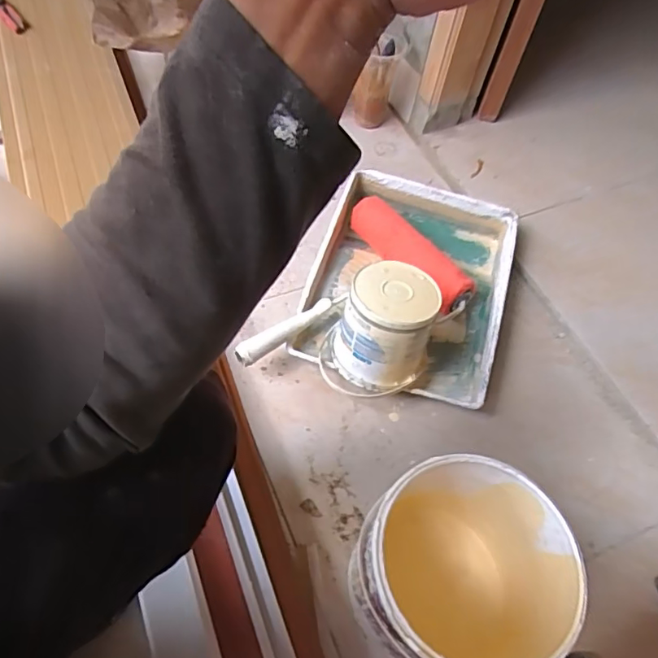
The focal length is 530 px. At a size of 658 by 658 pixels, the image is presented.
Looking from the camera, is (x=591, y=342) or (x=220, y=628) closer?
(x=220, y=628)

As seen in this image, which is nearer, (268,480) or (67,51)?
(268,480)

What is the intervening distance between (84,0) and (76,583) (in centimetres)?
98.5

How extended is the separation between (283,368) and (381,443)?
0.544ft

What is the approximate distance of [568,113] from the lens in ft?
3.393

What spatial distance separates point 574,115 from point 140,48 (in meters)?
0.803

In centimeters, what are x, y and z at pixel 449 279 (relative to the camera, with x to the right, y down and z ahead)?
(16.4, -6.7, 73.7)

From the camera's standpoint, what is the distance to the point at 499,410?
0.725m

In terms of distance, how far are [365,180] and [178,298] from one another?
26.88 inches

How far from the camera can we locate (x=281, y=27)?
183 mm

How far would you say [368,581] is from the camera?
19.27 inches

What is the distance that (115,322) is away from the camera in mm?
229

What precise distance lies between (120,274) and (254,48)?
0.103 m

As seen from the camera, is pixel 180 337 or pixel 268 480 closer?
pixel 180 337

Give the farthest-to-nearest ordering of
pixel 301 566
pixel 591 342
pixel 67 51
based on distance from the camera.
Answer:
pixel 67 51
pixel 591 342
pixel 301 566

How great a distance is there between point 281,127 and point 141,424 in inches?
6.10

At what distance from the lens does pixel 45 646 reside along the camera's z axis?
1.018ft

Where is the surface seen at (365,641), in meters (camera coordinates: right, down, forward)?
(0.039, 0.335, 0.565)

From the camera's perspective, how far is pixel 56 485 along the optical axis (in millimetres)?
303

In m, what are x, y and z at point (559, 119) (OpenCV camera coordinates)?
(0.431, -0.392, 1.027)

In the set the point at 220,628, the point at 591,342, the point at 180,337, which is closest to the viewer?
the point at 180,337

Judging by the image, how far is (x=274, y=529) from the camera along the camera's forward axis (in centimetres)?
61.7

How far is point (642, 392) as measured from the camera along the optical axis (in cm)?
75.7
